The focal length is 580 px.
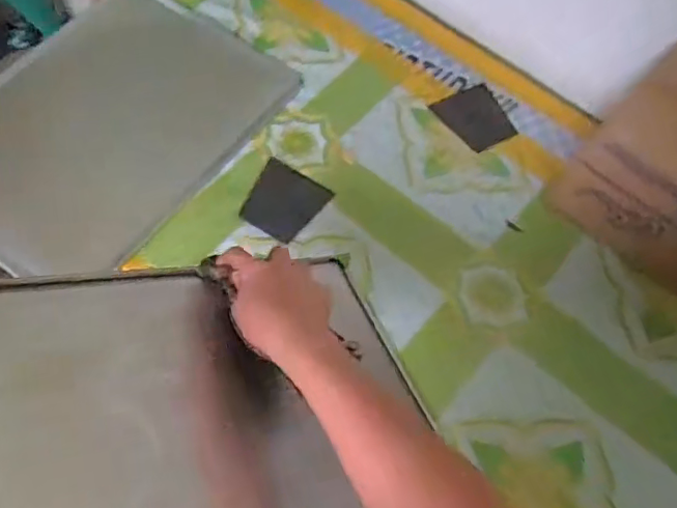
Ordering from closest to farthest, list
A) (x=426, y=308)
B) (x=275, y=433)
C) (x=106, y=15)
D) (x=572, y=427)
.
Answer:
(x=275, y=433)
(x=572, y=427)
(x=426, y=308)
(x=106, y=15)

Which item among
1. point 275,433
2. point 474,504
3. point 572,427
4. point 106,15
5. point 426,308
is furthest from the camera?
point 106,15

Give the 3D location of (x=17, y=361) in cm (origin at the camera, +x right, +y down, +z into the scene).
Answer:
(-22.4, 7.5, 38.2)

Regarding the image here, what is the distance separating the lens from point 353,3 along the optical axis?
0.896 meters

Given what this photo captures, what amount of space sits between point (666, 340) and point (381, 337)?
30.9 centimetres

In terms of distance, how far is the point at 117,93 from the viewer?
2.608ft

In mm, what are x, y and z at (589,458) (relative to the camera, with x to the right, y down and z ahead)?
(249, 206, 626)

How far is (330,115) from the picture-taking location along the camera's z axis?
84.0 cm

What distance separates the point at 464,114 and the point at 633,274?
0.309 meters

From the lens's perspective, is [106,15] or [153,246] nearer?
[153,246]

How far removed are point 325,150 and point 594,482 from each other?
477mm

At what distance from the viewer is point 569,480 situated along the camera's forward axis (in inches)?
24.13

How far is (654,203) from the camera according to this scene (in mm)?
680

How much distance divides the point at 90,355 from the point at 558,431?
46.5 cm

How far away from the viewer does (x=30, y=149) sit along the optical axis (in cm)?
74.9

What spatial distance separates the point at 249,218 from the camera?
70.2cm

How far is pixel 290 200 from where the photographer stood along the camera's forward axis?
0.720m

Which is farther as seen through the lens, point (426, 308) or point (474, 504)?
point (426, 308)

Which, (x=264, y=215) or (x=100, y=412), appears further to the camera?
(x=264, y=215)

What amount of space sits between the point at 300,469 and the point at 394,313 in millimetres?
218

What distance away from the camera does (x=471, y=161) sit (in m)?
0.786

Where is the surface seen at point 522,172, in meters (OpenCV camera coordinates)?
(0.237, -0.107, 0.803)

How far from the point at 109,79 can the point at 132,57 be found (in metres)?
0.045
